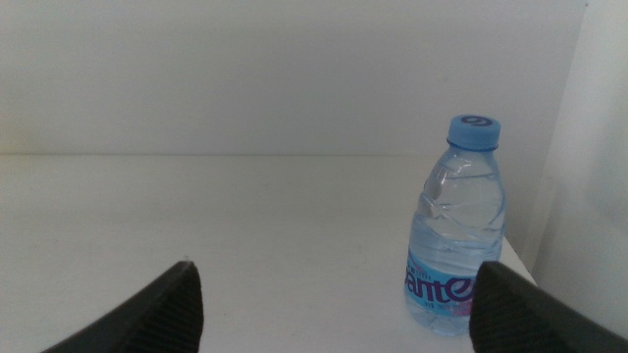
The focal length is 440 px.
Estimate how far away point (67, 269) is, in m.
0.402
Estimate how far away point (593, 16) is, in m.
0.531
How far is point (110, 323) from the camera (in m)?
0.084
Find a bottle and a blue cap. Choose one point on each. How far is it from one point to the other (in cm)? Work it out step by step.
Bottle: at (456, 233), depth ~ 29.9 cm
Blue cap: at (474, 130), depth ~ 27.4 cm
Offset in the image plane ~ 6.7 cm
Depth offset = 29.9 - 27.4 = 2.5 cm
Total distance = sqrt(offset in the image plane**2 + depth offset**2) = sqrt(6.7**2 + 2.5**2) = 7.2 cm
